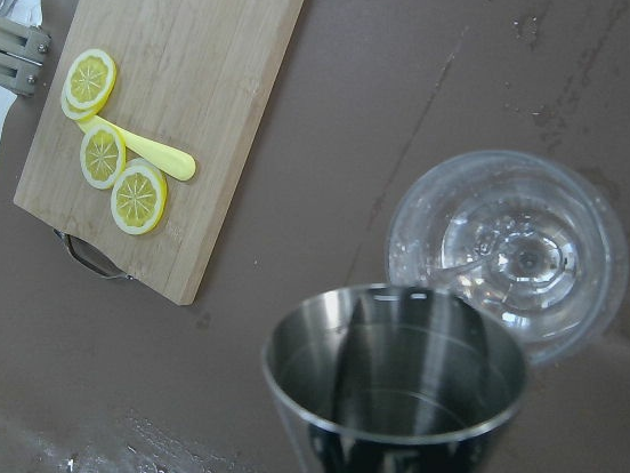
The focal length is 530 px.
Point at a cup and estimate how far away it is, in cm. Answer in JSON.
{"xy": [397, 384], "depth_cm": 20.7}
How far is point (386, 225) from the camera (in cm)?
37.3
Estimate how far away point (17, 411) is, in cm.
52.7
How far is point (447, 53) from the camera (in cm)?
36.4
